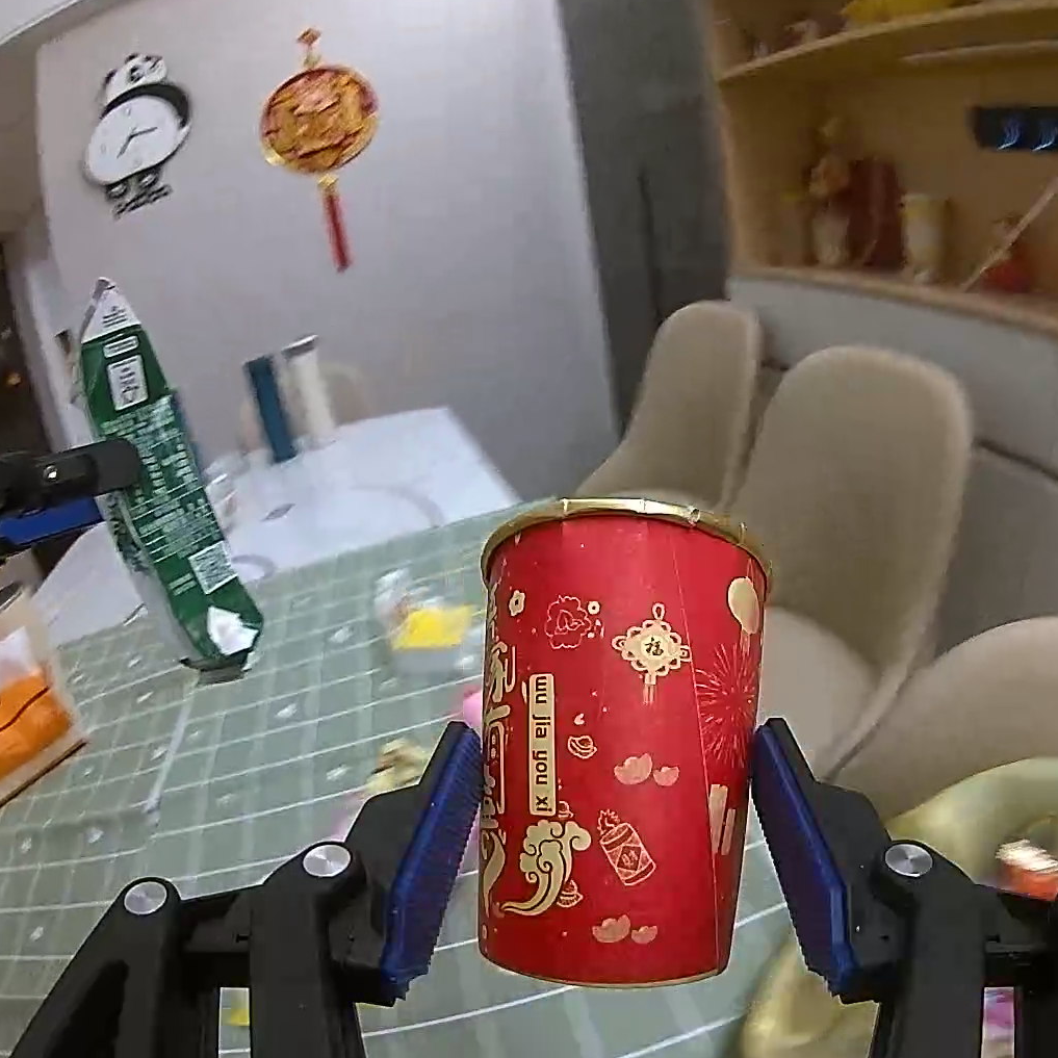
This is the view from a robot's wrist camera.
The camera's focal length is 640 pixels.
Measured across, the red paper cup at (622, 612) comes to 1.9 inches.
The range from the camera to the red paper cup at (622, 612) is 4.2 inches.
